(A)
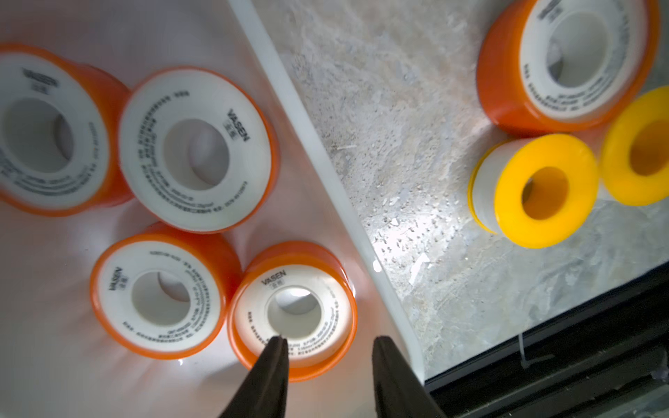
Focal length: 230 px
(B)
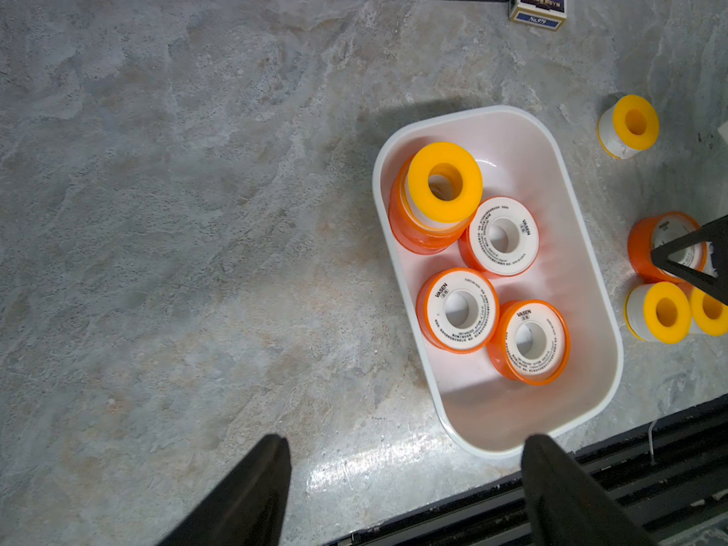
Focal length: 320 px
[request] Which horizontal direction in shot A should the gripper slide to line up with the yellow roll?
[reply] Right.
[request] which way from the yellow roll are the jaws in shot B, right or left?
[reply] Left.
